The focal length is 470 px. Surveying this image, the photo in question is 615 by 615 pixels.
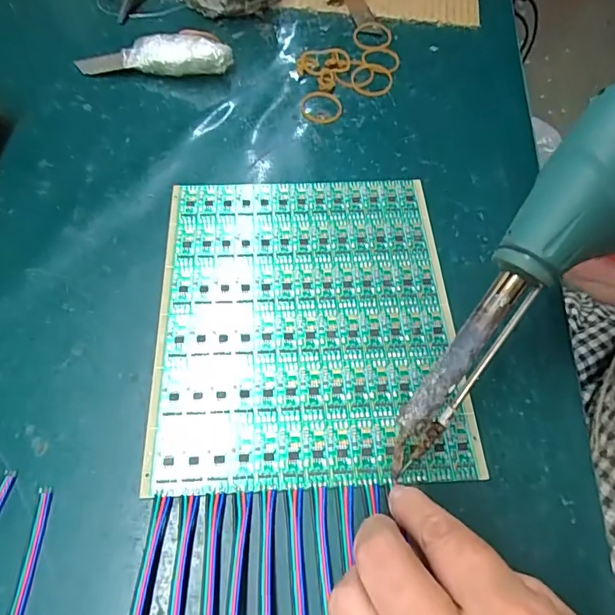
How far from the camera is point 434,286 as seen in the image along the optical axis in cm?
28.3

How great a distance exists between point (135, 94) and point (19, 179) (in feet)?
0.369

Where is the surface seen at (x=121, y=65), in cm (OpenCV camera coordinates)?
(-14.9, -19.4, 38.0)

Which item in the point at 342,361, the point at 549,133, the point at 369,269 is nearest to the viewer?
the point at 342,361

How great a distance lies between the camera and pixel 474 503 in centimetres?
22.4

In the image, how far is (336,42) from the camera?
411 millimetres

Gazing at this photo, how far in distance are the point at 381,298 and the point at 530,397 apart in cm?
9.5

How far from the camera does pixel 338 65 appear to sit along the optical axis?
15.04 inches

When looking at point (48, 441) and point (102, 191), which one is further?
point (102, 191)

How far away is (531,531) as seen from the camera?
0.218 metres

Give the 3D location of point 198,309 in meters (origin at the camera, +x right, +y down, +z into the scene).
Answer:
(-0.062, 0.001, 0.273)

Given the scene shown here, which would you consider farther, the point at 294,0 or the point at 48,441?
the point at 294,0

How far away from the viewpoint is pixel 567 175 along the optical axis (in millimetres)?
196

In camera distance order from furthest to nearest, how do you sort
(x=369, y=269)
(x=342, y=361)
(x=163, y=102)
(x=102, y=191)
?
(x=163, y=102), (x=102, y=191), (x=369, y=269), (x=342, y=361)

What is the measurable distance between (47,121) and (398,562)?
0.373 meters

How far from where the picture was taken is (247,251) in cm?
29.5

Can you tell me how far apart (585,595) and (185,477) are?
183mm

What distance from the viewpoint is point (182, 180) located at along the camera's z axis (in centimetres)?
32.1

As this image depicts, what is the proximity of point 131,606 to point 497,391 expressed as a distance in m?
0.201

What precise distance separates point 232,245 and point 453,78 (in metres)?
0.237

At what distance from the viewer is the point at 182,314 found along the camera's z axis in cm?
27.1

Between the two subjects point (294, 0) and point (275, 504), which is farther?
point (294, 0)

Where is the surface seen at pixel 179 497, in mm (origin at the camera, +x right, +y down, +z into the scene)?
(-60, 89, 222)
